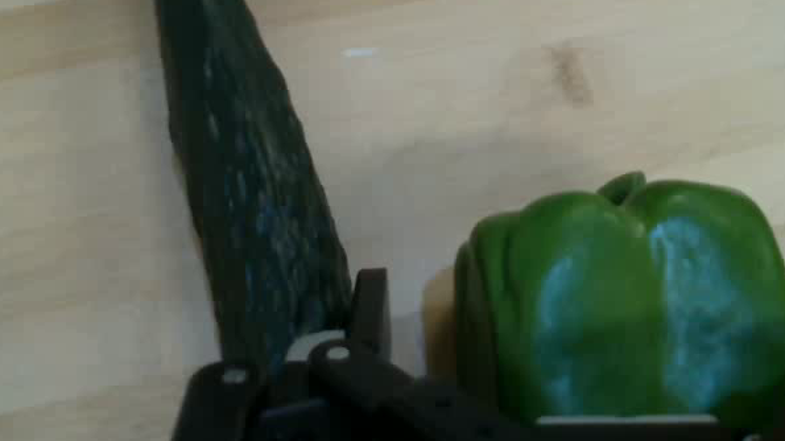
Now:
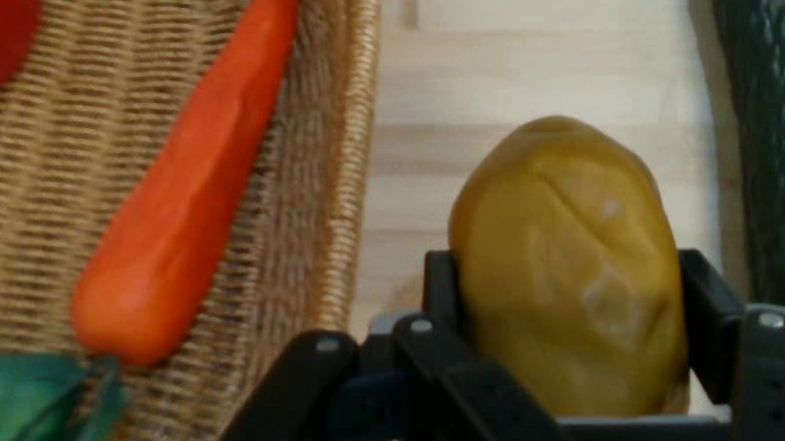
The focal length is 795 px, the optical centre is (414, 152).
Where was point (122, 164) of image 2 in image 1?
out of view
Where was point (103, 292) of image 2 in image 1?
out of view
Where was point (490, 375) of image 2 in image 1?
on the gripper
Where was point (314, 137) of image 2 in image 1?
out of view
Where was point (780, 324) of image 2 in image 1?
on the gripper
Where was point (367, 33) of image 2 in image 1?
out of view
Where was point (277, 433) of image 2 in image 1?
on the gripper
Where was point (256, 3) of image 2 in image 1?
out of view
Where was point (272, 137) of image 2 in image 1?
out of view
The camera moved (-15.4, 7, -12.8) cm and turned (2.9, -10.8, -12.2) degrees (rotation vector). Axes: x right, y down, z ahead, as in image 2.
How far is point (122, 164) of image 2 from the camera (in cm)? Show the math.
Same point in image 1: out of view, so can't triangulate
Depth by eye: about 32.9 cm
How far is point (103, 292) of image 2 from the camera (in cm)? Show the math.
Same point in image 1: out of view, so can't triangulate
Depth by eye: about 26.6 cm
